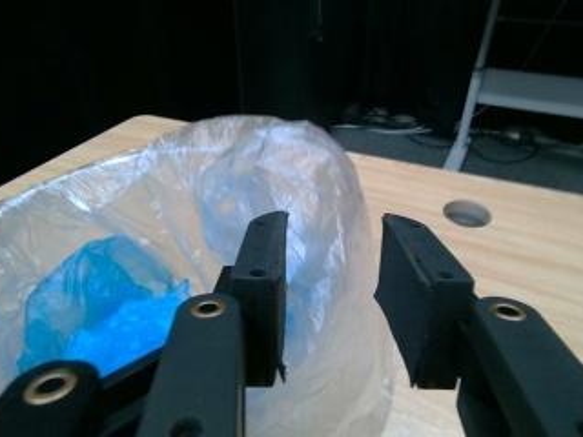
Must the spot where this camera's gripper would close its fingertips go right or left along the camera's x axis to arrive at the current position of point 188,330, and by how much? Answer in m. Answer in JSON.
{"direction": "left", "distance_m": 0.028}

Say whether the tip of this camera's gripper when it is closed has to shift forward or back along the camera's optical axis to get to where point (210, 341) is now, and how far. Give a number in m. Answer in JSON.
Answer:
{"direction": "back", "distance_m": 0.050}

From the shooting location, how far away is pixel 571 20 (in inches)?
59.23

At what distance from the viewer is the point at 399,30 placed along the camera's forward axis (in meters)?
1.89

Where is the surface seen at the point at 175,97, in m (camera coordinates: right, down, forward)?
(-0.481, -0.505, 1.653)

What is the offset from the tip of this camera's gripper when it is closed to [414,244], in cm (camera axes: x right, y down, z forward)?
(1.6, -0.3, -2.5)

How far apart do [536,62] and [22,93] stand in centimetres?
195.4

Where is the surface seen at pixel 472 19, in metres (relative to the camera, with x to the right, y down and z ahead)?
(0.752, -0.828, 1.617)

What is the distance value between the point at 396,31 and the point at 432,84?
320 millimetres

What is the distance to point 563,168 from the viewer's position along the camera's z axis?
63.89 inches

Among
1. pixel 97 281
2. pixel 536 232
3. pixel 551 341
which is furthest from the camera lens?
pixel 536 232

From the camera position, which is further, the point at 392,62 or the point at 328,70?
the point at 392,62

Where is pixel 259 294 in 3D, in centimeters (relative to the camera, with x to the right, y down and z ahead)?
(-0.6, 1.4, 7.4)

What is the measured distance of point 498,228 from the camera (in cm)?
40.0

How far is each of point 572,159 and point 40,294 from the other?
202.1cm

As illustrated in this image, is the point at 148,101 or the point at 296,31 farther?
the point at 148,101

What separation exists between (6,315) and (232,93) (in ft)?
5.94

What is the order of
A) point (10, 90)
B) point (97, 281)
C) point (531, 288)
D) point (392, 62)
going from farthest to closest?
point (392, 62) → point (10, 90) → point (531, 288) → point (97, 281)

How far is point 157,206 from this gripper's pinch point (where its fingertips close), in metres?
0.13

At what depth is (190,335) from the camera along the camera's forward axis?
6.3 cm

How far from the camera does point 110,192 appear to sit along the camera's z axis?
21.0cm

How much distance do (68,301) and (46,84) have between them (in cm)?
145.7

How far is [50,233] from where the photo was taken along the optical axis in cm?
19.3

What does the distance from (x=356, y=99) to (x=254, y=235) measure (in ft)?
7.29

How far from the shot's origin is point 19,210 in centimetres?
18.8

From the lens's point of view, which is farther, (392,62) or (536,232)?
(392,62)

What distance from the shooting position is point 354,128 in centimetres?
203.3
